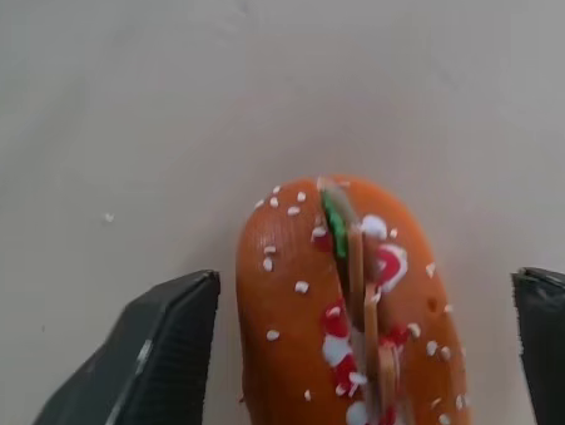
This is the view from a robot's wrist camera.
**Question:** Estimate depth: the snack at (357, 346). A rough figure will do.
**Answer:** 9 cm

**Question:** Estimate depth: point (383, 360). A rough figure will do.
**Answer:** 9 cm

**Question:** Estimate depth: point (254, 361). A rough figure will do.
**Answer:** 9 cm

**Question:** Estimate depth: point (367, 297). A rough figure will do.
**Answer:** 9 cm

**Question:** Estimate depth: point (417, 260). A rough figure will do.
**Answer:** 10 cm

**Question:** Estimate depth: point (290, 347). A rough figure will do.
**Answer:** 9 cm

